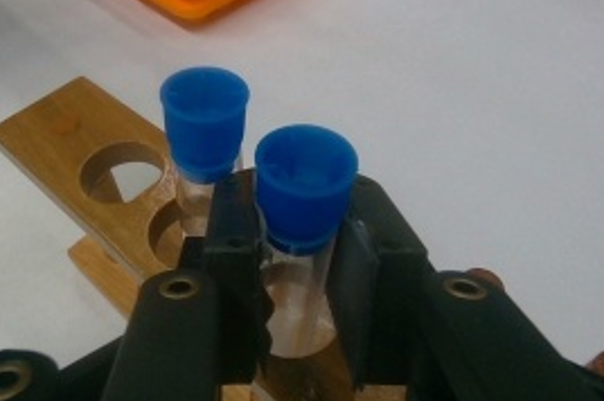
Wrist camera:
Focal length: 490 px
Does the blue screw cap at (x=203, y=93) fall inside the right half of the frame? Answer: no
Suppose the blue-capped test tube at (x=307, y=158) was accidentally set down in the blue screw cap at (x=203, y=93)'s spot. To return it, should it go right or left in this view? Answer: right
